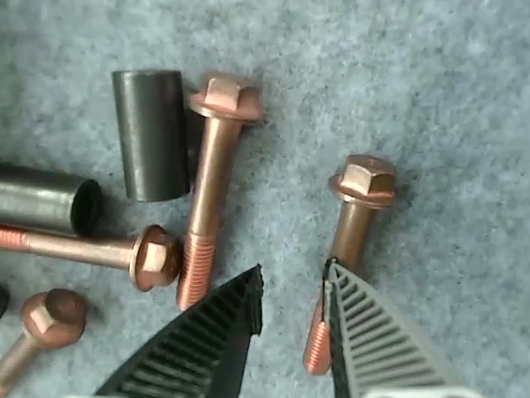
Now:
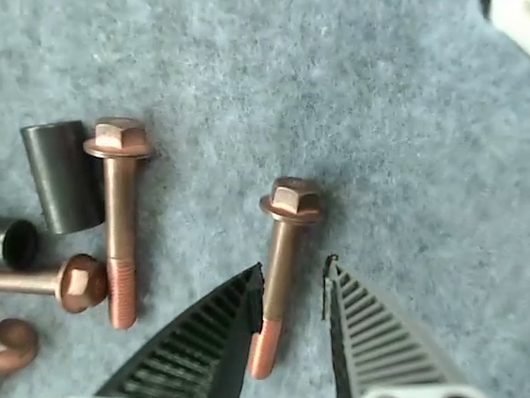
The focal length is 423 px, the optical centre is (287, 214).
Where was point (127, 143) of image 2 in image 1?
[242, 104]
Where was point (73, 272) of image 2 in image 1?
[149, 245]
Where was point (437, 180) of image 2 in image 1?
out of view
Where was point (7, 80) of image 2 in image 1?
[94, 12]
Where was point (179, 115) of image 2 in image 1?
[295, 78]
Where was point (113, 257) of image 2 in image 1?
[194, 232]
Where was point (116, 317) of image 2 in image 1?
[184, 299]
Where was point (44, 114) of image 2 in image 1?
[133, 58]
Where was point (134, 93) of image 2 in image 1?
[248, 46]
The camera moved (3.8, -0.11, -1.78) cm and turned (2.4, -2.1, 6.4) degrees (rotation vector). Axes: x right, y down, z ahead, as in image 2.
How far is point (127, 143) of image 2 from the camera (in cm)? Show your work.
In image 1: (242, 104)
Lens distortion: small
Corrected for the turn = (242, 104) rotated by (-2.4, 2.1, -6.4) degrees = (247, 128)
Parallax in x = 247 - 127 = 120 px
Pixels from centre = 247 - 287 = -40 px
Depth = (focal length * move right - pixels from centre * move ahead) / parallax = (423 * 3.8 - (-40) * (-1.78)) / 120 = (1607.4 - 71.2) / 120 = 1536.2 / 120 = 12.8 cm
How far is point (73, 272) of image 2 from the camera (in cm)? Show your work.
In image 1: (149, 245)
Lens distortion: small
Corrected for the turn = (149, 245) rotated by (-2.4, 2.1, -6.4) degrees = (171, 277)
Parallax in x = 171 - 73 = 98 px
Pixels from centre = 171 - 287 = -116 px
Depth = (focal length * move right - pixels from centre * move ahead) / parallax = (423 * 3.8 - (-116) * (-1.78)) / 98 = (1607.4 - 206.48) / 98 = 1400.92 / 98 = 14.3 cm
